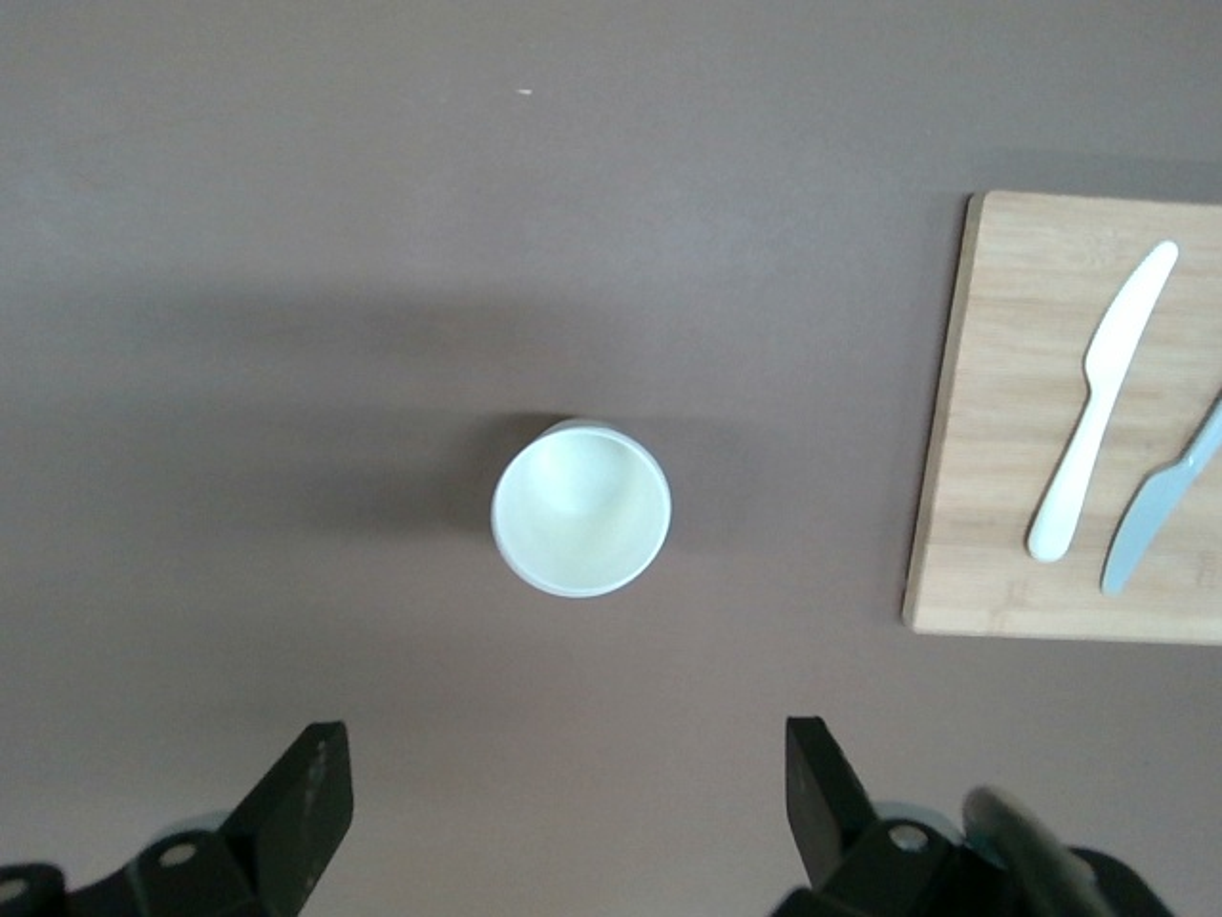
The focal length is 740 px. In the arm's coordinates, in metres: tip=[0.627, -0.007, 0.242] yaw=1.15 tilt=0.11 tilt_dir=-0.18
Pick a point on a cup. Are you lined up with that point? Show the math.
Cup: pixel (583, 495)
Going straight down, the gripper lands at: (579, 476)
Offset right in the image ≈ 0.002 m
Offset up in the image ≈ -0.011 m
Image right, in the arm's axes = (cos(yaw), sin(yaw)) = (cos(1.15), sin(1.15)) = (0.408, 0.913)
Image up, in the arm's axes = (-sin(yaw), cos(yaw)) = (-0.913, 0.408)
Move = offset right × image right + offset up × image up = 0.002 × (0.408, 0.913) + (-0.011) × (-0.913, 0.408) = (0.011, -0.003) m
Goal = tip + move = (0.627, -0.007) + (0.011, -0.003) = (0.638, -0.010) m
Length of the move = √(0.011² + (-0.003)²) = 0.011 m
Lined up (within 0.02 m)? 0.011 < 0.02, so yes
